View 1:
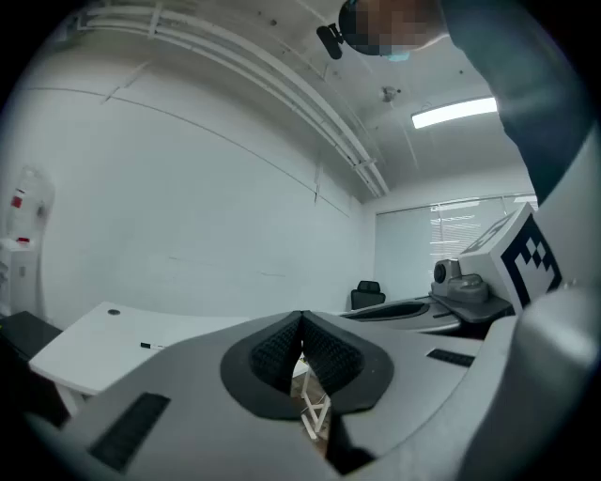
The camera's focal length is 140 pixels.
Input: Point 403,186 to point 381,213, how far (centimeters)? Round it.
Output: 67
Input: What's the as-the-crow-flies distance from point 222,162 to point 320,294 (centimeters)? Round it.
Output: 172
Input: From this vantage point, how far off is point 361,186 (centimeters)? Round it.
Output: 275
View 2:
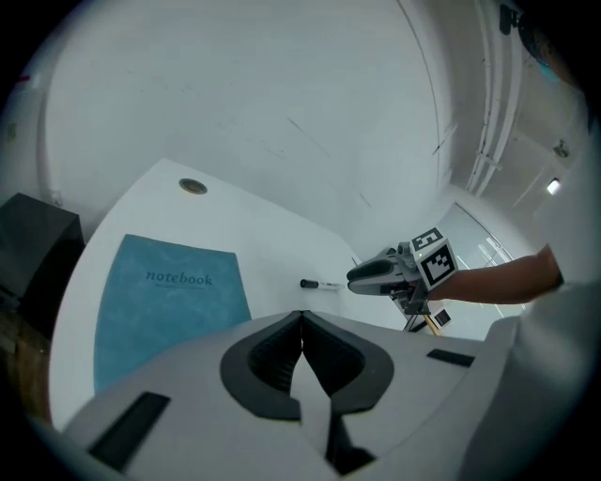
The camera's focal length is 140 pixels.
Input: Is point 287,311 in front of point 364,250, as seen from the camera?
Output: Yes.
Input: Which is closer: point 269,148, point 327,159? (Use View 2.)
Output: point 269,148
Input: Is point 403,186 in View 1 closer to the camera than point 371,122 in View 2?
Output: No.
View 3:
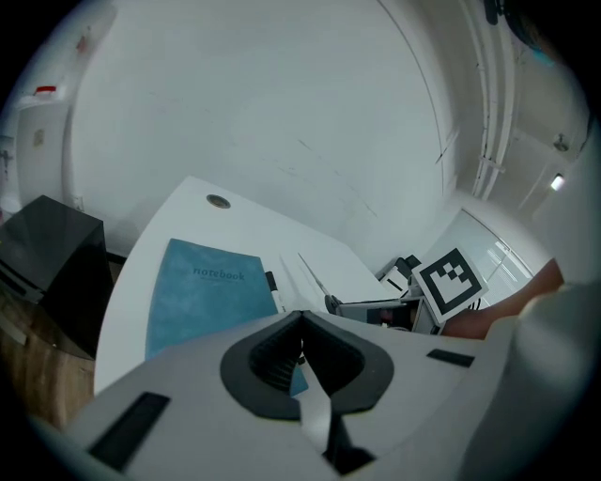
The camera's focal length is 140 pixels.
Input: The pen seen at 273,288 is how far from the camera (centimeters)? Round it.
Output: 21
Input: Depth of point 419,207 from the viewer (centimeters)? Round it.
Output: 142
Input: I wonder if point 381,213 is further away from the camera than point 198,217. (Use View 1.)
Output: Yes.
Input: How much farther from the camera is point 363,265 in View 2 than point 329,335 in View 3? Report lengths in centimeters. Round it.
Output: 21
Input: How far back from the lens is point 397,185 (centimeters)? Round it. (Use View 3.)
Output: 104
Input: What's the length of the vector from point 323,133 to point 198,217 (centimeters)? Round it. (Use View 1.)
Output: 156
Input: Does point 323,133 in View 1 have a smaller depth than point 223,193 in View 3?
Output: No.
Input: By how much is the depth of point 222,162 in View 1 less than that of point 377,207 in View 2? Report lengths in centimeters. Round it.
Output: 19
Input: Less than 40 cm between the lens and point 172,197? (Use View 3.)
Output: Yes.
